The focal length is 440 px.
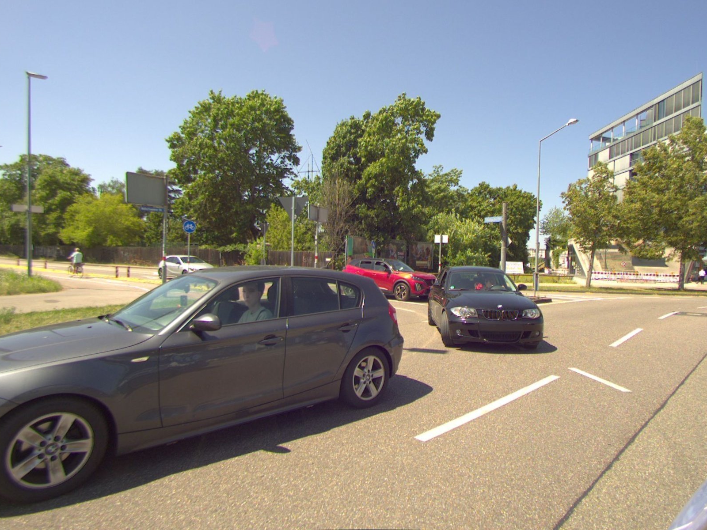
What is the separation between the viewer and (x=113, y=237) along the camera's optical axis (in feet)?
176

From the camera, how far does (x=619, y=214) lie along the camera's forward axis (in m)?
28.9

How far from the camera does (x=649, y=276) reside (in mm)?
54327

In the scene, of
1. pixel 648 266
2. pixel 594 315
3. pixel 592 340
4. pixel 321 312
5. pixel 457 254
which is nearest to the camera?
pixel 321 312

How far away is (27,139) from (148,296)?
1787cm

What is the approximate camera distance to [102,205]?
5434 cm

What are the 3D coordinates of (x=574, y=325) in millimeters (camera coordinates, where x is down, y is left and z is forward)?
(1394, -5267, 10273)

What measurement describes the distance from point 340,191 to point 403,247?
822 centimetres

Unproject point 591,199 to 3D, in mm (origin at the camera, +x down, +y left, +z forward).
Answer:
(-4464, -16828, 30349)

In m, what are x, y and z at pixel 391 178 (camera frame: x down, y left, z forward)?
(-7.03, -3.26, 36.83)

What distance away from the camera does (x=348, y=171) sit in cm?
4025

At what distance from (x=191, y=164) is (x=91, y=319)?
5518 cm

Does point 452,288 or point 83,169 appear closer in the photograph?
point 452,288

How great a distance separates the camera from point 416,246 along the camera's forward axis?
42.9 m

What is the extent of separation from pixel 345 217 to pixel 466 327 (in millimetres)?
31166

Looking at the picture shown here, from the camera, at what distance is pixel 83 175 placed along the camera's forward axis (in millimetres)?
60184

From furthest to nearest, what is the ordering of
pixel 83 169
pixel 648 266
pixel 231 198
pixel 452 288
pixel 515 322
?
pixel 83 169 > pixel 648 266 > pixel 231 198 > pixel 452 288 > pixel 515 322

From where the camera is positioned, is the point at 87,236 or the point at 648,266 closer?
the point at 87,236

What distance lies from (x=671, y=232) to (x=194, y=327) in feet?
122

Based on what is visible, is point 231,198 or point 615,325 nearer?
point 615,325

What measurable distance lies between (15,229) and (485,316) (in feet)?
248

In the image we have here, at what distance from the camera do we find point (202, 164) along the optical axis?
47682 mm

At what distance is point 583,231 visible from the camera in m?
29.5
